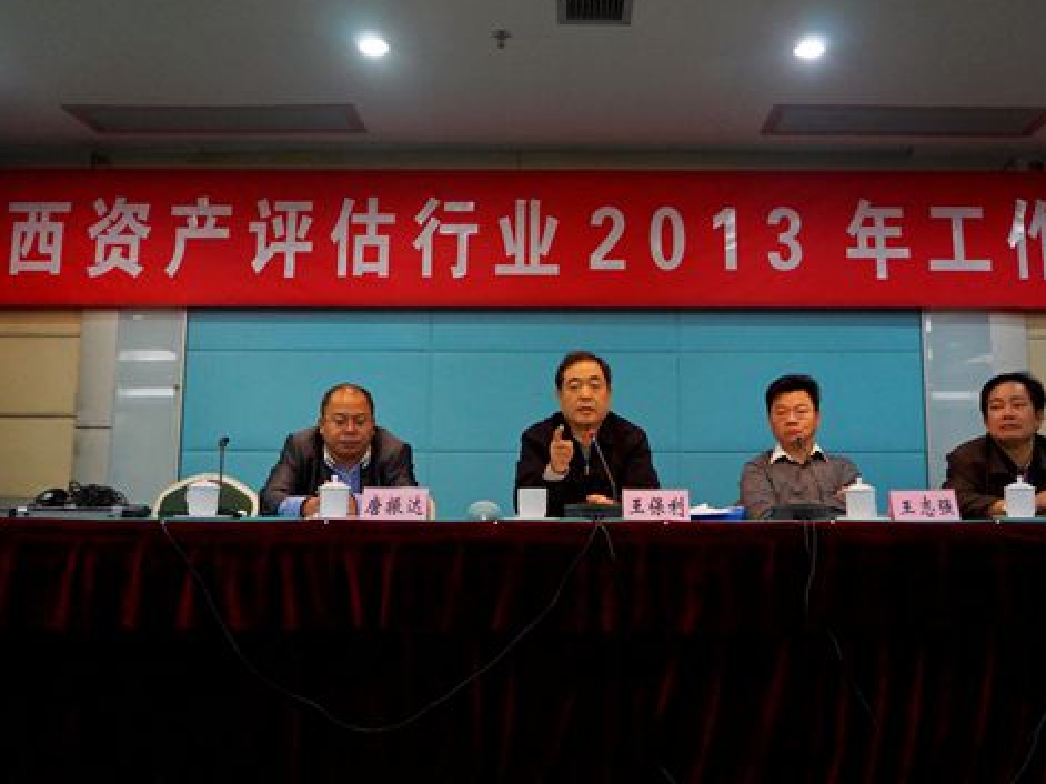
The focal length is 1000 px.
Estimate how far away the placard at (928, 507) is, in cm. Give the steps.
Edge pixels: (888, 505), (958, 505)
Real span: about 20.9 cm
Span in pixels = 958 - 888 = 70 px
Distance from the camera = focal length * real span / span in pixels = 1000 * 20.9 / 70 = 298.6 cm
